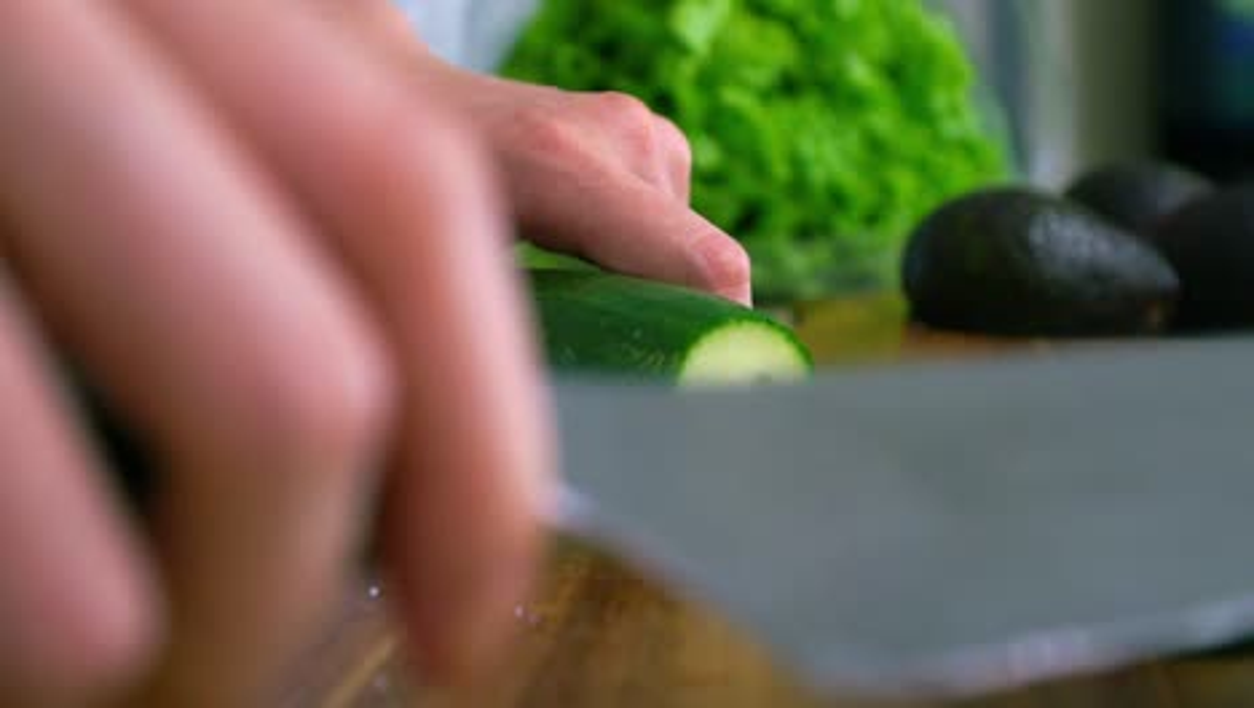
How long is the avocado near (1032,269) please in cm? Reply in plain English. Judging from the image, the avocado near (1032,269) is about 10.6 centimetres long.
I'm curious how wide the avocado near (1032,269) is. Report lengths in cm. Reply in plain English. A grasp on the avocado near (1032,269) requires a jaw opening of about 5.5 centimetres.
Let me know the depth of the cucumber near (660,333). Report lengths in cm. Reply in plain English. The camera sees the cucumber near (660,333) at a depth of 72.1 centimetres.
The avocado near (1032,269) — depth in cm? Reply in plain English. Measured from the camera, the avocado near (1032,269) is 104.2 centimetres away.
